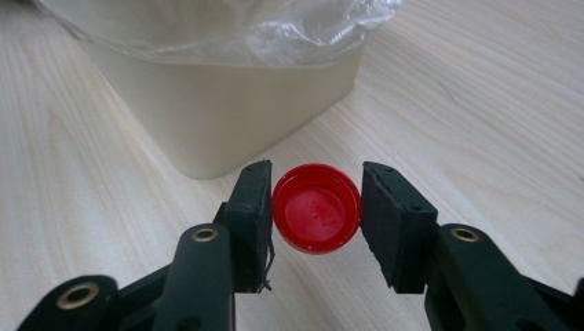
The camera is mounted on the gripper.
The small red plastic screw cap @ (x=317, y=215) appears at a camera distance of 9.6 centimeters.
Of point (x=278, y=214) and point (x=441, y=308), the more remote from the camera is point (x=278, y=214).
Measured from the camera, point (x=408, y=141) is 18.5 centimeters away.
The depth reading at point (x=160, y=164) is 17.6 centimeters.
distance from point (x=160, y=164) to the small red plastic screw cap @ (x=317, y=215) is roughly 11.9 centimeters
